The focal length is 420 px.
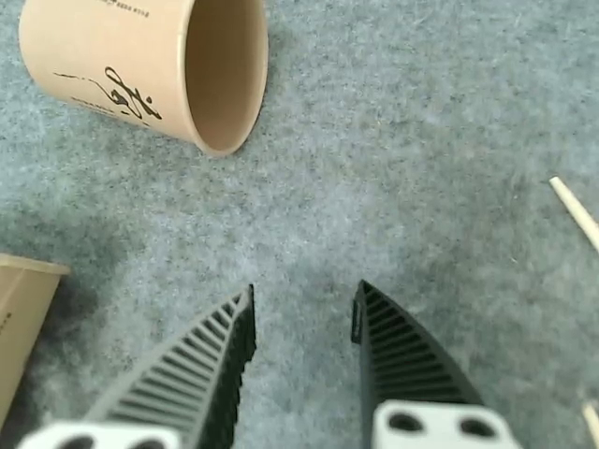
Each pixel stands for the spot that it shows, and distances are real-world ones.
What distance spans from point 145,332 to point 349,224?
97 millimetres

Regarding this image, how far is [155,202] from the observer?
19.3 cm

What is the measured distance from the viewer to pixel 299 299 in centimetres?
17.6

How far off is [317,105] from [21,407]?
18.1cm

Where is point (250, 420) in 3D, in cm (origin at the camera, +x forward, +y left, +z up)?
(16.2, 1.8, -7.4)

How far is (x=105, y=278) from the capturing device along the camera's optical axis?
183 mm

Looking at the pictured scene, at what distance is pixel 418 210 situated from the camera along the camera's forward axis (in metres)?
0.186

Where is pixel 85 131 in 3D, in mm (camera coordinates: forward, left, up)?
(208, 104, 46)

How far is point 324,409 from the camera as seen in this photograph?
16.2cm

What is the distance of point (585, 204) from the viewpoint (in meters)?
0.183

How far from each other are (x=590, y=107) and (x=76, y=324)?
0.250 m

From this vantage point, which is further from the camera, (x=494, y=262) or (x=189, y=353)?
(x=494, y=262)

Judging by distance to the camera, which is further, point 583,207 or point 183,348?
point 583,207

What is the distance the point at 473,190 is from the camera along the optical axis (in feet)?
0.616

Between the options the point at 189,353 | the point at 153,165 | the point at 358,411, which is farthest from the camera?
the point at 153,165

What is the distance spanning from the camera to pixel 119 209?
193mm

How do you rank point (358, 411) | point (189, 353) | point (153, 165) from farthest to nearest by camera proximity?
point (153, 165) > point (358, 411) > point (189, 353)

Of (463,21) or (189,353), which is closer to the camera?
(189,353)

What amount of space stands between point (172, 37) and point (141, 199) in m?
0.079

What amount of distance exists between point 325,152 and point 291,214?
3.5 centimetres

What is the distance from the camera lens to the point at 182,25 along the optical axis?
139 mm

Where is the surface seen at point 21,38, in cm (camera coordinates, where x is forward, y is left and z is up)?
(16.7, 11.0, 7.4)

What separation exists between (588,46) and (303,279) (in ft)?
0.604
